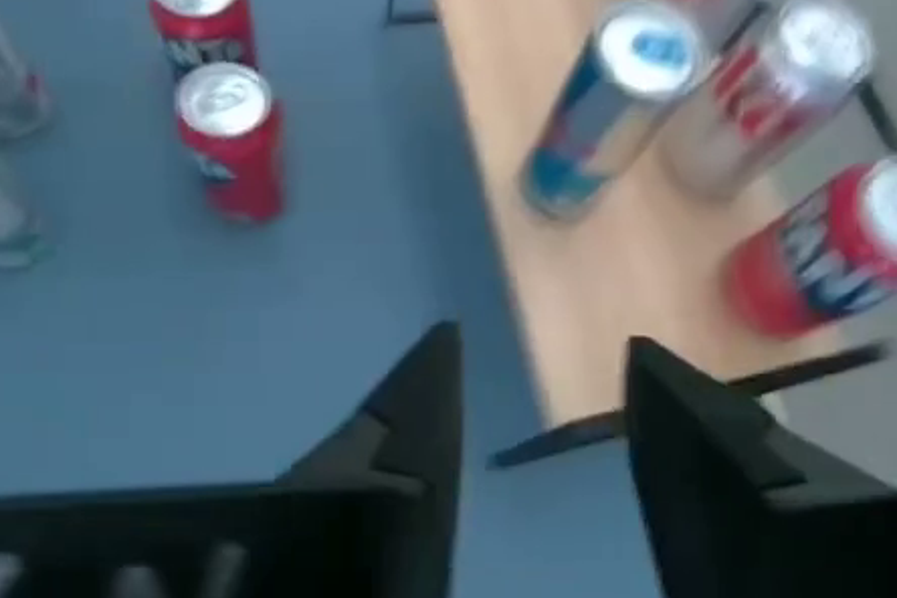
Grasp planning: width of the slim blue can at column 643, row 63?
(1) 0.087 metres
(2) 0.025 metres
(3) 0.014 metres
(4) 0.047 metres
4

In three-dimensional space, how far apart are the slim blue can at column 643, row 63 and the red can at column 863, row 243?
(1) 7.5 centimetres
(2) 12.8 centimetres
2

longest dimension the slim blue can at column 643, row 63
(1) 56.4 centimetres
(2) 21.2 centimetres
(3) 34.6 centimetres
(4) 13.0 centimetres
4

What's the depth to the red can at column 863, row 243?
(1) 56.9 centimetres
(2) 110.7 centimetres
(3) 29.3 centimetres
3

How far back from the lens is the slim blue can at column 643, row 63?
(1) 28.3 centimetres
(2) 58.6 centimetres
1

